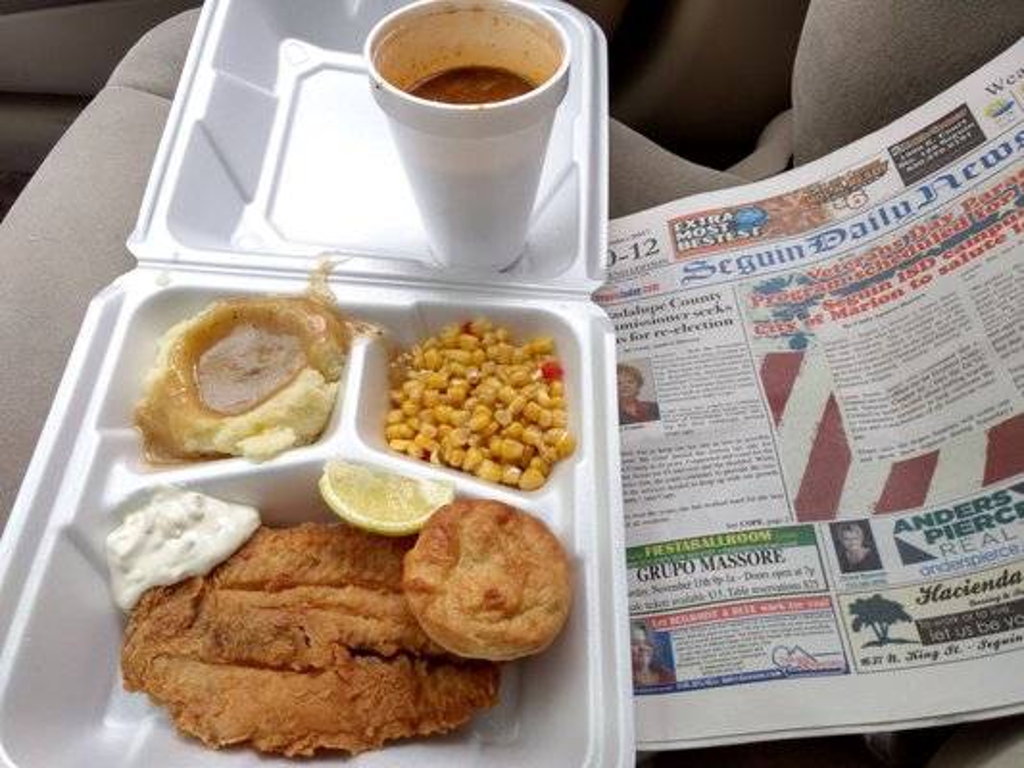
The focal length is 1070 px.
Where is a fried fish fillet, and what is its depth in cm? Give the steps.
Position in the image: (298, 648)
Opposite edges: (125, 632), (494, 667)
Apparent size = √((494 − 125)² + (667 − 632)²) = 371 px
Actual size ≈ 13.6 cm
Distance from the camera = focal length × actual size ÷ apparent size = 1070 × 13.6 ÷ 371 = 39.2 cm
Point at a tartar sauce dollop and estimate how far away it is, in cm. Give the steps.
Position in the image: (173, 540)
Opposite edges: (110, 571), (252, 507)
Apparent size = √((252 − 110)² + (571 − 507)²) = 156 px
Actual size ≈ 5.9 cm
Distance from the camera = focal length × actual size ÷ apparent size = 1070 × 5.9 ÷ 156 = 40.5 cm
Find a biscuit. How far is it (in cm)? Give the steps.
Position in the image: (488, 580)
Opposite edges: (417, 538), (561, 626)
Apparent size = √((561 − 417)² + (626 − 538)²) = 169 px
Actual size ≈ 6.1 cm
Distance from the camera = focal length × actual size ÷ apparent size = 1070 × 6.1 ÷ 169 = 38.6 cm
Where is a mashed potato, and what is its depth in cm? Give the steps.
Position in the image: (244, 379)
Opposite edges: (141, 431), (348, 329)
Apparent size = √((348 − 141)² + (431 − 329)²) = 231 px
Actual size ≈ 9.6 cm
Distance from the camera = focal length × actual size ÷ apparent size = 1070 × 9.6 ÷ 231 = 44.5 cm
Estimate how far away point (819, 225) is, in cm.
51.3
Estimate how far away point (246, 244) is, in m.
0.489
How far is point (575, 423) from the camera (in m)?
0.442
